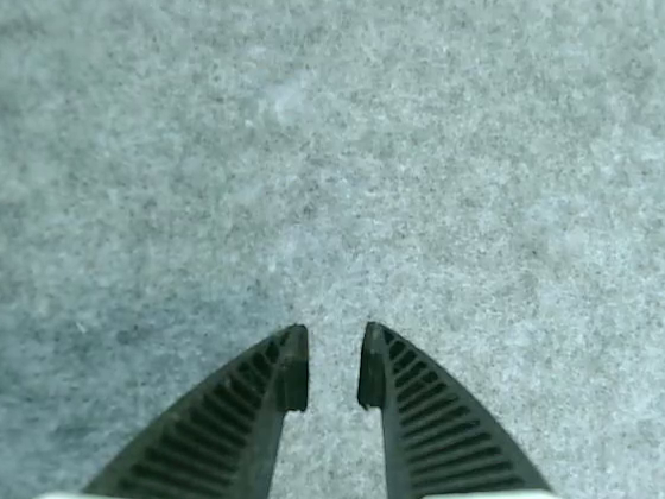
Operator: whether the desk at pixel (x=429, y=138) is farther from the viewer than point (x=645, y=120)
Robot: no
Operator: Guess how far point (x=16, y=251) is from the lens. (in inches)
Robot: approximately 5.6 inches
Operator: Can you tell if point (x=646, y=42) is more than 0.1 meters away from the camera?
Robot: yes
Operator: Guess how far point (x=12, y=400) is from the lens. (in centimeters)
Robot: approximately 13.8 centimeters
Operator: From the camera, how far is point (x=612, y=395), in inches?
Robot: approximately 7.6 inches
